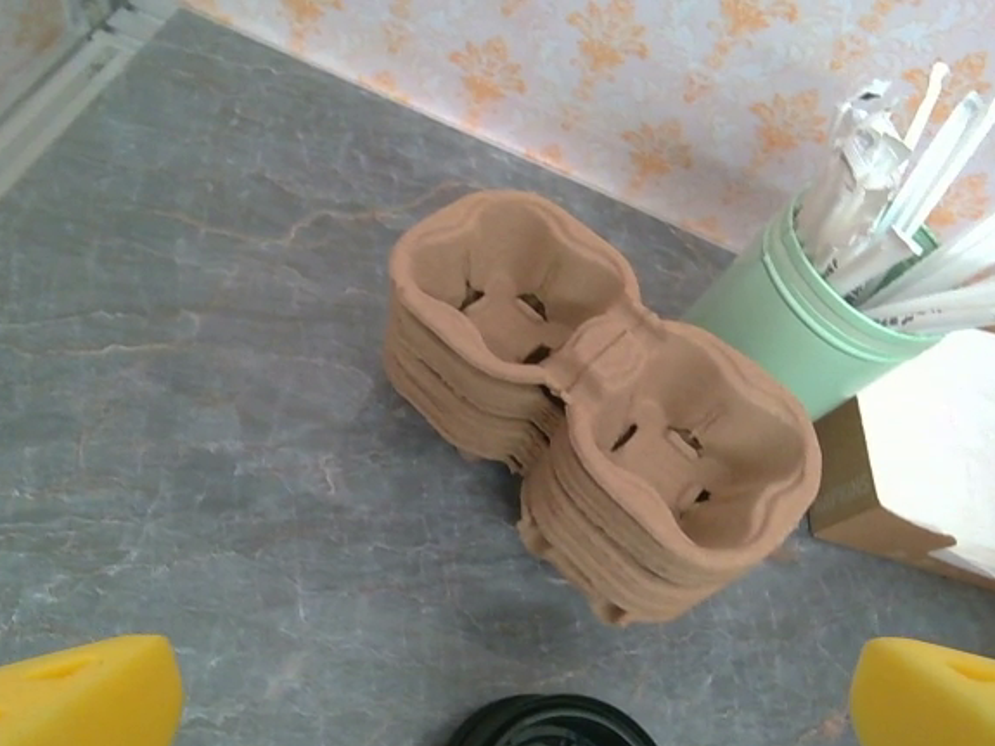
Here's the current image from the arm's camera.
Input: Does the brown pulp cup carrier lie within pixel columns width / 2 to width?
Output: yes
Input: Would the brown pulp cup carrier be cut away before the middle if you cropped the photo bit by bit from its right side?
Output: yes
